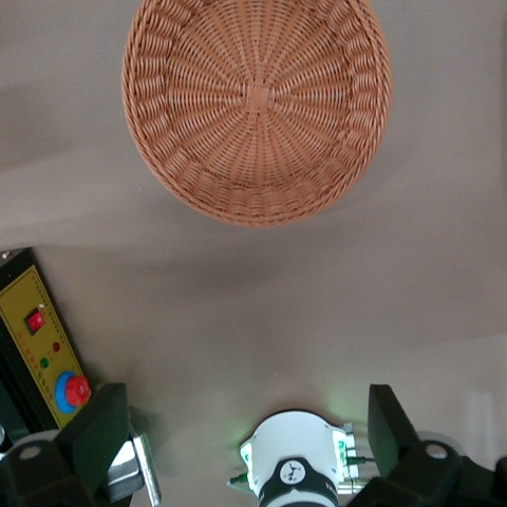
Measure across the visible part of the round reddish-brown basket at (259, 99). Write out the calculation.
Physical size ≈ 28.8 cm
Edge pixels: (126, 113), (388, 113)
Apparent size = 388 - 126 = 262 px
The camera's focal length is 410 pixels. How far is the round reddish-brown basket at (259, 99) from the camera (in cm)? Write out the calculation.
Depth = focal length × physical size / apparent size = 410 × 28.8 / 262 = 45.1 cm
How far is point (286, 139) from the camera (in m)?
0.504
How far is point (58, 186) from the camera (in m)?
0.533
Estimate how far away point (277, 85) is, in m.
0.478
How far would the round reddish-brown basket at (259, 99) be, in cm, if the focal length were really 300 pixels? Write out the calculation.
Depth = focal length × physical size / apparent size = 300 × 28.8 / 262 = 33.0 cm
